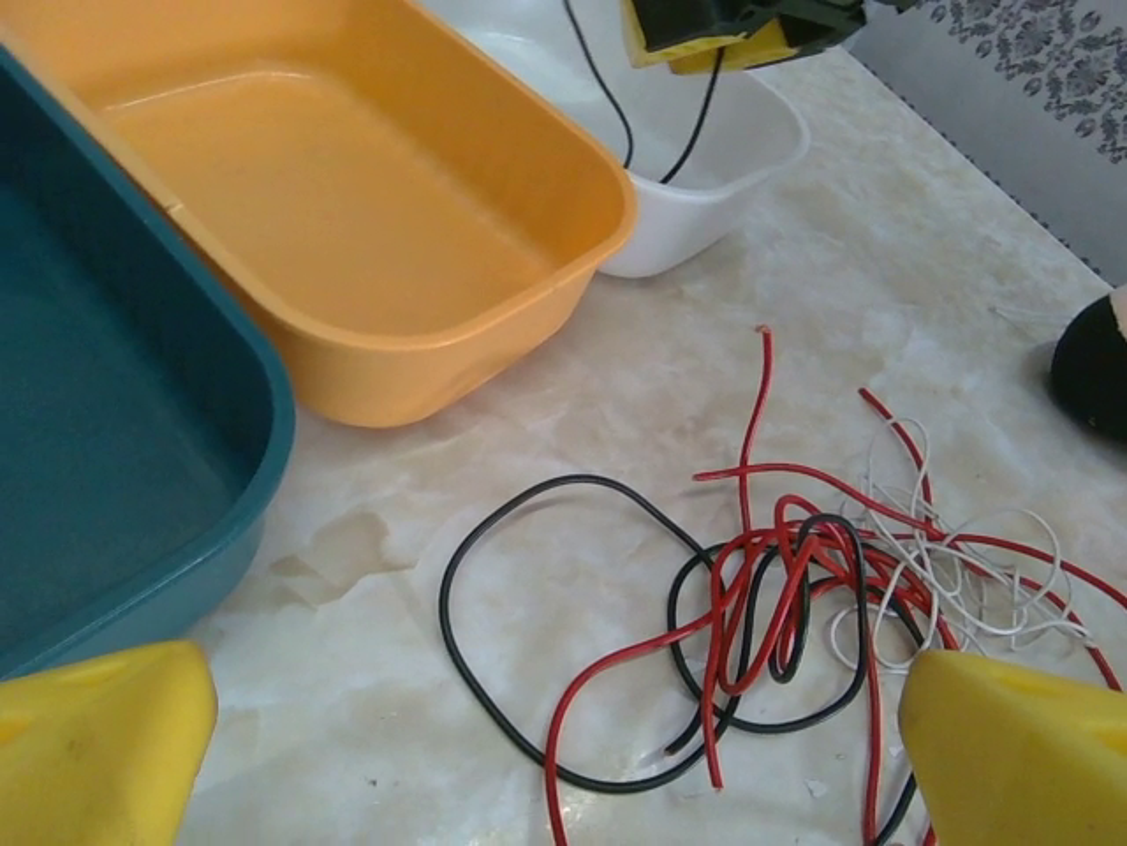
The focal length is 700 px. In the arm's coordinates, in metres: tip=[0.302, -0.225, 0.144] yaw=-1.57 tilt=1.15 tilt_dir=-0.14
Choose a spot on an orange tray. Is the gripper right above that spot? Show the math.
Orange tray: pixel (405, 215)
Going straight down, the gripper lands at: (411, 830)
Error right in the picture ≈ -0.039 m
Error up in the picture ≈ 0.250 m
Picture right, in the arm's axes = (cos(yaw), sin(yaw)) = (cos(-1.57), sin(-1.57)) = (0.001, -1.000)
Picture up, in the arm's axes = (-sin(yaw), cos(yaw)) = (1.000, 0.001)
Move = error right × picture right + error up × picture up = -0.039 × (0.001, -1.000) + 0.250 × (1.000, 0.001) = (0.250, 0.039) m
New position = tip + move = (0.302, -0.225) + (0.250, 0.039) = (0.552, -0.186) m
Distance to move = √(0.250² + 0.039²) = 0.253 m
Lined up (within 0.02 m)? 0.253 ≥ 0.02, so no
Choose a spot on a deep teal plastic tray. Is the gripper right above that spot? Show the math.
Deep teal plastic tray: pixel (147, 404)
Going straight down, the gripper lands at: (411, 830)
Error right in the picture ≈ -0.108 m
Error up in the picture ≈ 0.120 m
Picture right, in the arm's axes = (cos(yaw), sin(yaw)) = (cos(-1.57), sin(-1.57)) = (0.001, -1.000)
Picture up, in the arm's axes = (-sin(yaw), cos(yaw)) = (1.000, 0.001)
Move = error right × picture right + error up × picture up = -0.108 × (0.001, -1.000) + 0.120 × (1.000, 0.001) = (0.120, 0.108) m
New position = tip + move = (0.302, -0.225) + (0.120, 0.108) = (0.422, -0.117) m
Distance to move = √(0.120² + 0.108²) = 0.161 m
Lined up (within 0.02 m)? 0.161 ≥ 0.02, so no
